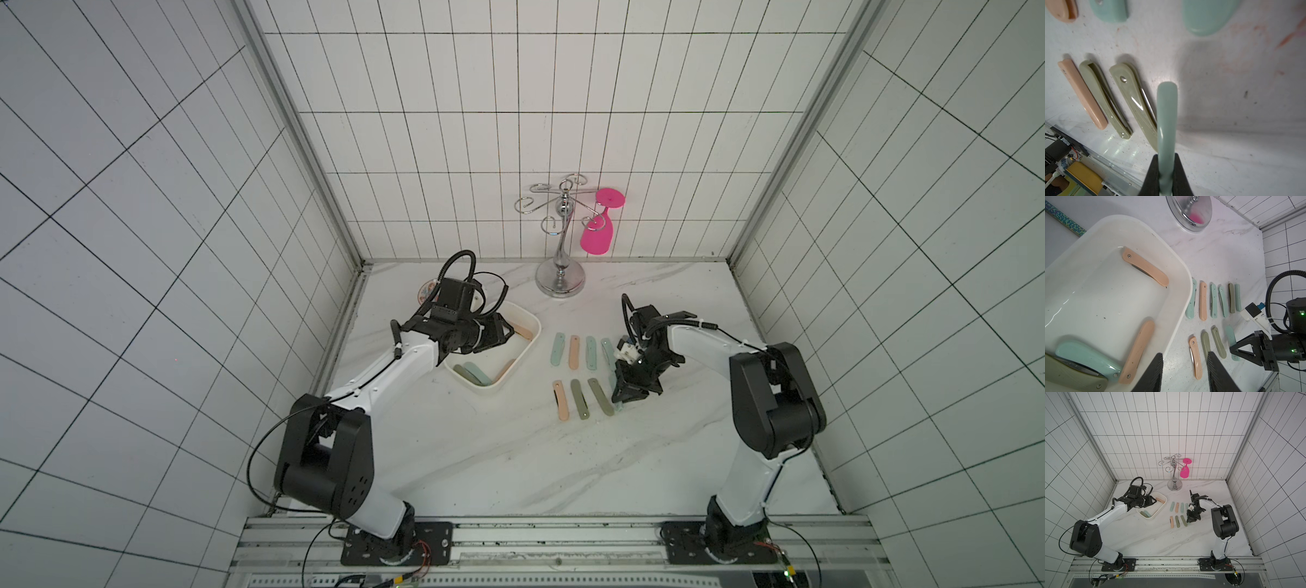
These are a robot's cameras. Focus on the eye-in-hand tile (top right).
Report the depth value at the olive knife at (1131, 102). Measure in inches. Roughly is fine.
4 in
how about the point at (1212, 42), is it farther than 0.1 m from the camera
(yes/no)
No
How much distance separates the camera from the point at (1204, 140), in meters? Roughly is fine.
0.10 m
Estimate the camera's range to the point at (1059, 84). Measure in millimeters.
156 mm
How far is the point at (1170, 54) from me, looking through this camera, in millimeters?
67 mm
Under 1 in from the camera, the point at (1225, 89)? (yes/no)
No
